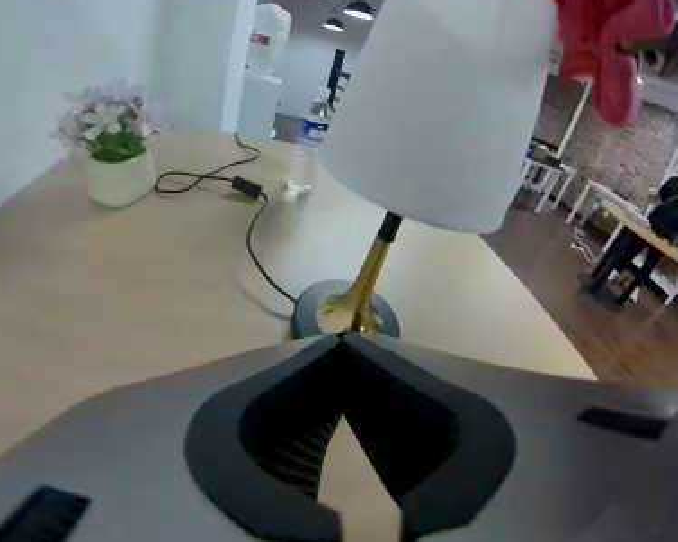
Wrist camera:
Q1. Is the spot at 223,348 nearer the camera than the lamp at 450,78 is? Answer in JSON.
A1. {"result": false}

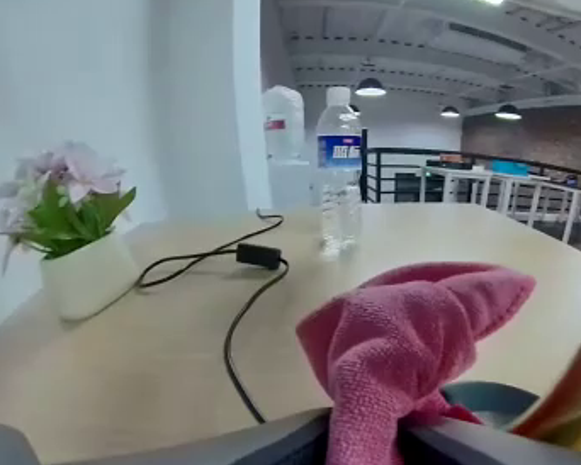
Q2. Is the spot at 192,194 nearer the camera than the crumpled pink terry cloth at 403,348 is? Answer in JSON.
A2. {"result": false}

